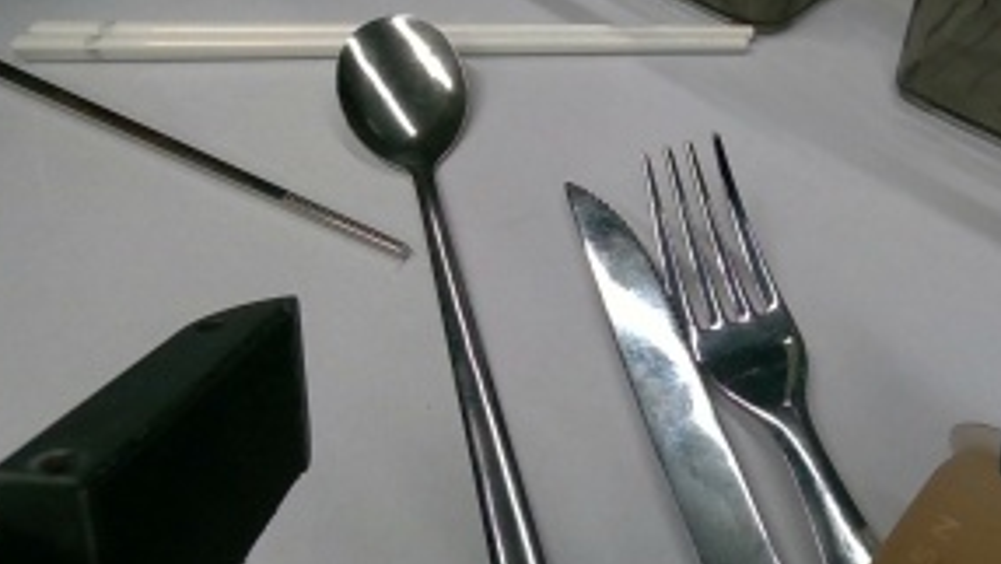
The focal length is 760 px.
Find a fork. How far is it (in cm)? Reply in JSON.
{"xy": [743, 338], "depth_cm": 16.1}
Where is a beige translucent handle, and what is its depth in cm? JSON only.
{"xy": [967, 541], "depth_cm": 11.0}
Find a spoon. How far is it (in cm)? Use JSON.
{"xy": [400, 71], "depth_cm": 21.3}
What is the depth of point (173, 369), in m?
0.070
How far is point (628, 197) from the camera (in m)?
0.192
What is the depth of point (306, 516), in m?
0.147
